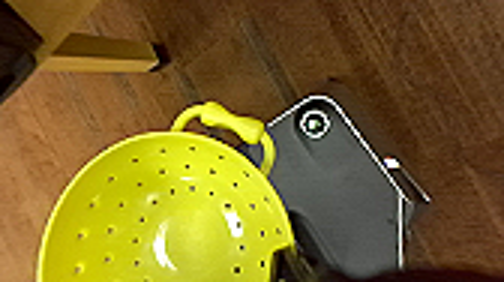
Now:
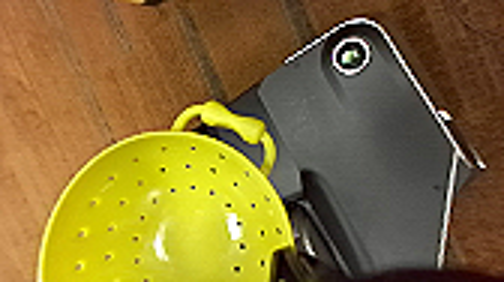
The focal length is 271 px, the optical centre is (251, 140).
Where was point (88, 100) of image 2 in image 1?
[99, 149]
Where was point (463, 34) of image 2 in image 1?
[409, 88]
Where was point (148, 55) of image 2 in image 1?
[153, 110]
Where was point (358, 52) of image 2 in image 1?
[319, 122]
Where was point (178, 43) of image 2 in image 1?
[180, 100]
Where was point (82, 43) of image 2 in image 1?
[94, 101]
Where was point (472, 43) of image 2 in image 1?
[418, 95]
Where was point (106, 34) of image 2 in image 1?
[116, 94]
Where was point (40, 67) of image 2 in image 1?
[55, 123]
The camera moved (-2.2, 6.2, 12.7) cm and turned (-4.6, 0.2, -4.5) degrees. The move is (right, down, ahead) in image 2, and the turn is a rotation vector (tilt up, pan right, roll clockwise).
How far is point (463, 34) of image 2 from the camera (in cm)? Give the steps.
Same point in image 1: (409, 88)
Lens distortion: small
With the camera's turn undone = (409, 88) rotated by (4.6, -0.2, 4.5) degrees = (415, 78)
Disparity in x = 415 - 463 = -48 px
Pixels from centre = 415 - 251 = 164 px
Depth = (focal length · move right - pixels from centre · move ahead) / disparity = (271 · (-2.2) - 164 · 12.7) / (-48) = (-596.2 - 2082.8) / (-48) = -2679 / (-48) = 55.8 cm
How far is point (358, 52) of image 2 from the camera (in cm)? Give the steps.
Same point in image 1: (319, 122)
Lens distortion: small
With the camera's turn undone = (319, 122) rotated by (4.6, -0.2, 4.5) degrees = (321, 105)
Disparity in y = 105 - 52 = 53 px
Pixels from centre = 105 - 140 = -35 px
Depth = (focal length · move down - pixels from centre · move ahead) / disparity = (271 · 6.2 - (-35) · 12.7) / 53 = (1680.2 - (-444.5)) / 53 = 2124.7 / 53 = 40.1 cm
